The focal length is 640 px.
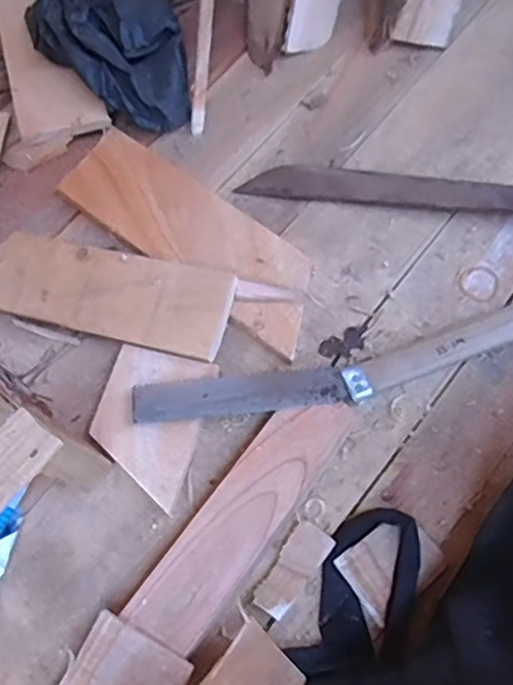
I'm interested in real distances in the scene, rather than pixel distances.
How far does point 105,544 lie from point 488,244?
1.504ft

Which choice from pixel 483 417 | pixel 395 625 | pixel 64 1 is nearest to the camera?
pixel 395 625

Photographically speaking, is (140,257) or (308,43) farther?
(308,43)

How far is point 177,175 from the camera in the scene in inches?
26.26

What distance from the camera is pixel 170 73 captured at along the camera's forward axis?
0.673 m

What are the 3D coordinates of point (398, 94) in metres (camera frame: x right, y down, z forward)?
(0.156, -0.275, 0.732)

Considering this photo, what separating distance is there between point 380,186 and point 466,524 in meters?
0.337

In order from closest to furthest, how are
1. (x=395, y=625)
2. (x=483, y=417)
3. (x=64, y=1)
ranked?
(x=395, y=625) → (x=483, y=417) → (x=64, y=1)

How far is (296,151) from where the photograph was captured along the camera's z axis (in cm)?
70.5

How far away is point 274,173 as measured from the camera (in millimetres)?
687

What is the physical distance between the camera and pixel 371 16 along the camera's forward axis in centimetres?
74.0

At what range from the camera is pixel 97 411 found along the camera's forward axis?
0.573m

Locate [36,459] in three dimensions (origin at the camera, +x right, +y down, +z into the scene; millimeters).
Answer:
(-139, 74, 397)

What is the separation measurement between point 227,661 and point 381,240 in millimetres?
409

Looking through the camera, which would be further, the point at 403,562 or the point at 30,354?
the point at 30,354

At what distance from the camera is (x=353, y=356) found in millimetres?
605

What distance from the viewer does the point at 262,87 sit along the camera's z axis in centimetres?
73.4

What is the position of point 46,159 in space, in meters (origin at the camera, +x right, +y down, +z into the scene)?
(-0.230, -0.200, 0.692)

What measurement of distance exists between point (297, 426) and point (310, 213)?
23.3 cm

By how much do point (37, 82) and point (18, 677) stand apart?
0.582 m

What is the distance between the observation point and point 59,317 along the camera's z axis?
23.81 inches

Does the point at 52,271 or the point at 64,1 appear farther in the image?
the point at 64,1

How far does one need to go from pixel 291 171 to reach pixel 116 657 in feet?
1.612
